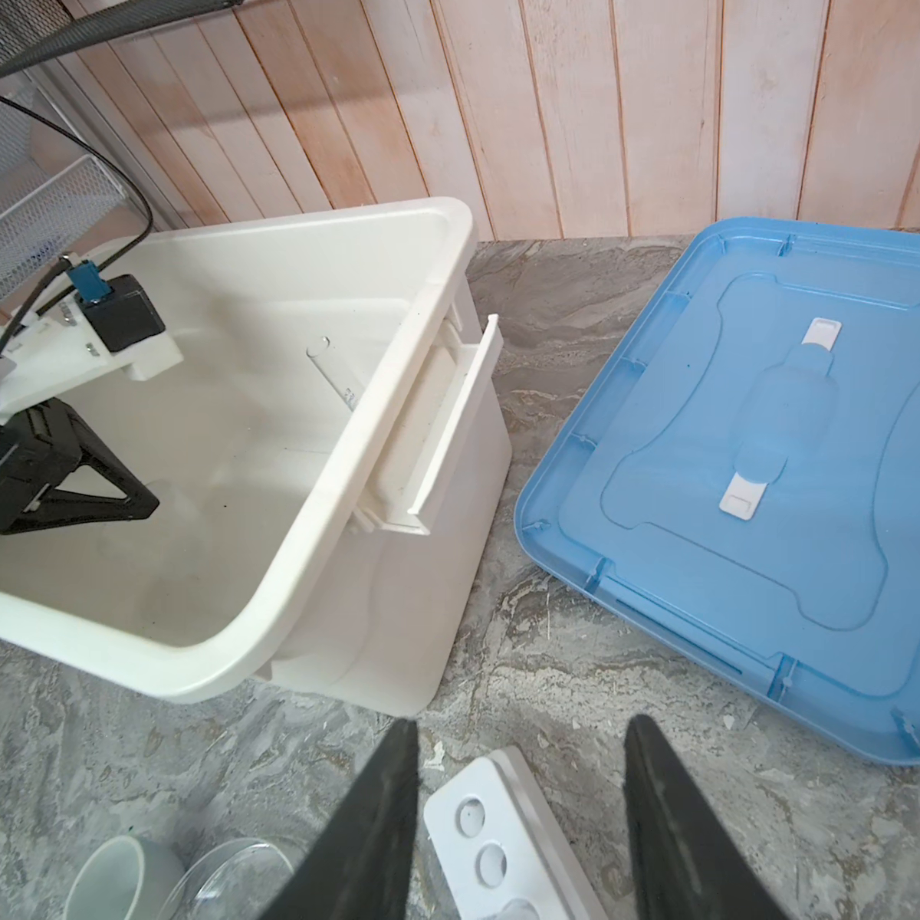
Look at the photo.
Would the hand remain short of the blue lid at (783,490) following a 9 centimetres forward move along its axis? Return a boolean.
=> true
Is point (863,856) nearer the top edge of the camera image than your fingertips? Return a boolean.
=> false
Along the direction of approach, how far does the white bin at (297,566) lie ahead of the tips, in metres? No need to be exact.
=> around 0.07 metres
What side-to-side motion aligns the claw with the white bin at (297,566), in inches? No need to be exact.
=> 3 inches left
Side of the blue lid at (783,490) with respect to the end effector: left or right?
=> right
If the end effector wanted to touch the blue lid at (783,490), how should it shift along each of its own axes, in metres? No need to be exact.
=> 0.16 metres right, 0.07 metres down and 0.20 metres forward
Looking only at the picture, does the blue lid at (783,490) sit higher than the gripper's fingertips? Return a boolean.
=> true
